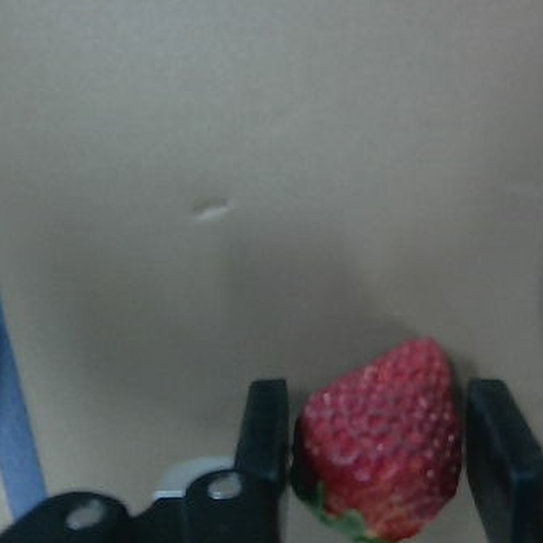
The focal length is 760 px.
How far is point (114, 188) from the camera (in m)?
0.143
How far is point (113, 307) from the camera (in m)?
0.152
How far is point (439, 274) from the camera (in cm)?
14.5
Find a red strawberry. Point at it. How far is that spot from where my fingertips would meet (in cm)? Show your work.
Where the fingertips would meet: pixel (379, 430), depth: about 15.9 cm
Red strawberry: pixel (379, 434), depth: about 13.3 cm
Ahead = object depth - fingertip depth = 13.3 - 15.9 = -2.6 cm
Right of the fingertips: about -0.2 cm
Down from the fingertips: about -0.6 cm
Total distance = sqrt(ahead^2 + right^2 + down^2) = sqrt((-2.6)^2 + (-0.2)^2 + (-0.6)^2) = 2.7 cm
